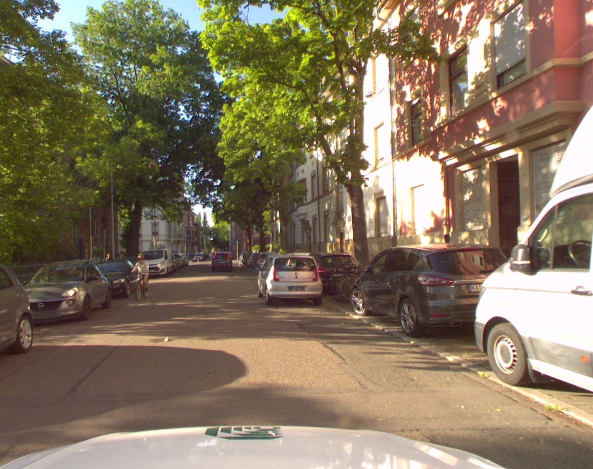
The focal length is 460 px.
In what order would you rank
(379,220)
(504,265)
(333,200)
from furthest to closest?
(333,200) > (379,220) > (504,265)

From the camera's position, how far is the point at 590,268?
14.7 ft

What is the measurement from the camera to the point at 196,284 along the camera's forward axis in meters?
21.3

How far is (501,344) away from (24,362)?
648cm

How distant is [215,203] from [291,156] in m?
31.7

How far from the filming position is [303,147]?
15388 mm

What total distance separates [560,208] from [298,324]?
594 centimetres

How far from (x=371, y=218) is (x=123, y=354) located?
16683 millimetres

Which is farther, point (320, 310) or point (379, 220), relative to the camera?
point (379, 220)

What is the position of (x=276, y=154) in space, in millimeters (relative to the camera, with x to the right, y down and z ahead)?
(-1416, -4602, 27395)

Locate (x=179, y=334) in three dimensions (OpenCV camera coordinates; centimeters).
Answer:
(-226, 187, 845)

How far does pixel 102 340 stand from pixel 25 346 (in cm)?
130

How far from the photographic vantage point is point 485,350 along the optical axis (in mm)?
6158

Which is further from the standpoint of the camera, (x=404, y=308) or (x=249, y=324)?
(x=249, y=324)

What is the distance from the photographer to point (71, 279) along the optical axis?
10909mm

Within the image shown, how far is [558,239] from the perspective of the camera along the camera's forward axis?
4844 millimetres

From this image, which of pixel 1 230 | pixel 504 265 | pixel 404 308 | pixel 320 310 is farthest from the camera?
pixel 1 230

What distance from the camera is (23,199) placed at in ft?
53.9

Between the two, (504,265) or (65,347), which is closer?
(504,265)

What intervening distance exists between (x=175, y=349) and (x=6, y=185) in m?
15.5

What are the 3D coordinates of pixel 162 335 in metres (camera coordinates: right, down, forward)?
(-2.56, 1.88, 8.38)

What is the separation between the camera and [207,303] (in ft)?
44.2

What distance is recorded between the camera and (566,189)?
4840 mm
